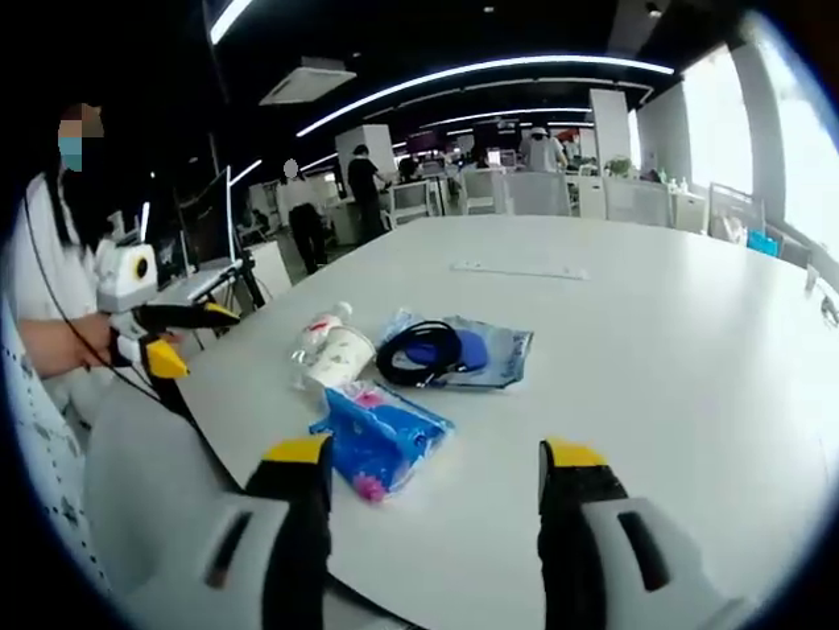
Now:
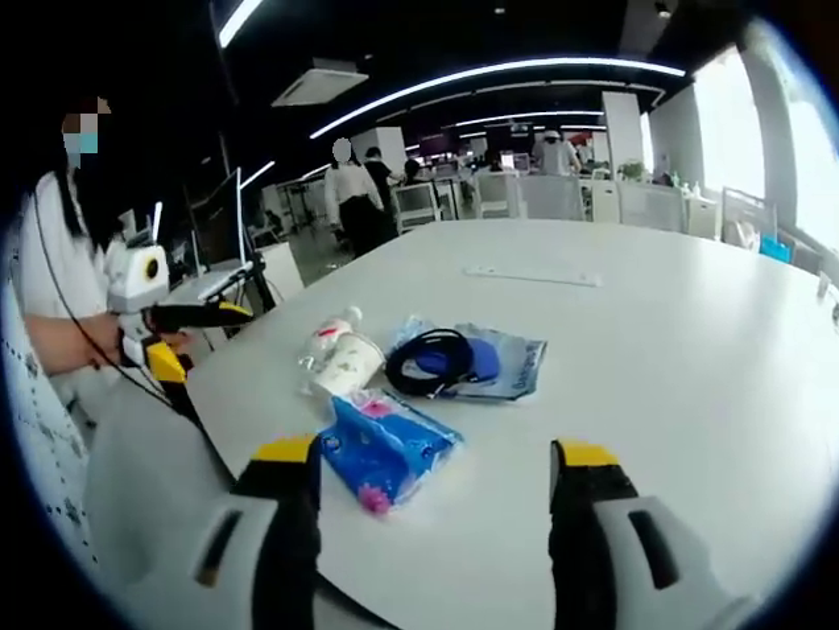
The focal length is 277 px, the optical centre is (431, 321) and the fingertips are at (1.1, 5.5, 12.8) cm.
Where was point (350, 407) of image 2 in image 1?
[343, 398]
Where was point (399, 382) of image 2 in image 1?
[389, 373]
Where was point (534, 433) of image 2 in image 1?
[522, 420]
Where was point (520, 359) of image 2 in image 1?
[507, 349]
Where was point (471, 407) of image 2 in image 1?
[461, 395]
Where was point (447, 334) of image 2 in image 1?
[437, 326]
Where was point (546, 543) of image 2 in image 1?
[536, 544]
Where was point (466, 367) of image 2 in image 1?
[455, 358]
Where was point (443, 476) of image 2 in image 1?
[435, 462]
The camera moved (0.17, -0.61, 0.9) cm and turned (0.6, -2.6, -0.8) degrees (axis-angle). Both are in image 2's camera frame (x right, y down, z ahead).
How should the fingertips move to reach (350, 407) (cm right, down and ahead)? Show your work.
Match in image 1: (343, 398)
Lens distortion: small
Corrected for the turn = (343, 398) rotated by (-0.6, 2.6, 0.8) degrees = (355, 399)
Parallax in y = 399 - 407 = -8 px, too small to triangulate
Estimated depth ~ 26.6 cm
Right of the camera ~ -8.3 cm
Down from the camera ~ 8.8 cm
From the fingertips = (right, down, depth) - fingertips = (-8.3, 8.8, 26.6) - (1.1, 5.5, 12.8) = (-9.4, 3.3, 13.8) cm
Between the fingers? no
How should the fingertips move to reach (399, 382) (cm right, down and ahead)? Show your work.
Match in image 1: (389, 373)
Lens distortion: small
Corrected for the turn = (389, 373) rotated by (-0.6, 2.6, 0.8) degrees = (401, 375)
Parallax in y = 375 - 382 = -7 px, too small to triangulate
Estimated depth ~ 32.2 cm
Right of the camera ~ -3.8 cm
Down from the camera ~ 7.3 cm
From the fingertips = (right, down, depth) - fingertips = (-3.8, 7.3, 32.2) - (1.1, 5.5, 12.8) = (-4.9, 1.8, 19.4) cm
Between the fingers? no
